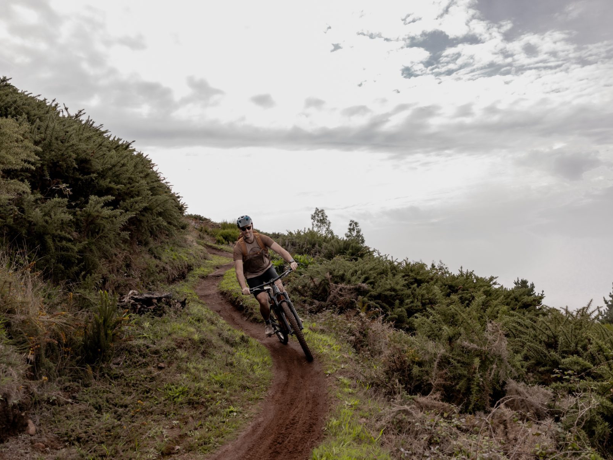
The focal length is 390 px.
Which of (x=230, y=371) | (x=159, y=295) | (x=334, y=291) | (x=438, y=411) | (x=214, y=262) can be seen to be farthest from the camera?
(x=214, y=262)

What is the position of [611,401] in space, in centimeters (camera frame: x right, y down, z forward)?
(444, 251, 579)

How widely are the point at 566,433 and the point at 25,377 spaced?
7.07 metres

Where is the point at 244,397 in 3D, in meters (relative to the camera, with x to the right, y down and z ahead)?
(-1.05, 2.81, 6.47)

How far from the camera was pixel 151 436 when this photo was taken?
5.12 meters

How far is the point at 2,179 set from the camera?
7.14m

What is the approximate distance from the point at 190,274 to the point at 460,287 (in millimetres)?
9727

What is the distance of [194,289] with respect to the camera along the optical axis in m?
13.3

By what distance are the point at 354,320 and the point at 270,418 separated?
15.9ft

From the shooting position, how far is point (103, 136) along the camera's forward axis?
1205 centimetres

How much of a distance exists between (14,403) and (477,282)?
1334cm

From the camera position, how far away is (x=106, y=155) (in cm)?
1024

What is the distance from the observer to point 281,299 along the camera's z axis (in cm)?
821

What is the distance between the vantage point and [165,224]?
1154 cm

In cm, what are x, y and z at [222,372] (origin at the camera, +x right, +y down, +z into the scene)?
(-152, 257, 691)

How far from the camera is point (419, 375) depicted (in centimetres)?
680

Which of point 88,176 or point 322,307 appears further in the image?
point 322,307

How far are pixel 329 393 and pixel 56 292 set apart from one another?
529cm

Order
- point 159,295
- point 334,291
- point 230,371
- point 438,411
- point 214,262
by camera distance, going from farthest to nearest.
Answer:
point 214,262, point 334,291, point 159,295, point 230,371, point 438,411

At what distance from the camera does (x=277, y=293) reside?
26.8ft

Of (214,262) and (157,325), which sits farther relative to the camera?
(214,262)

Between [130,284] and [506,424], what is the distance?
844 cm
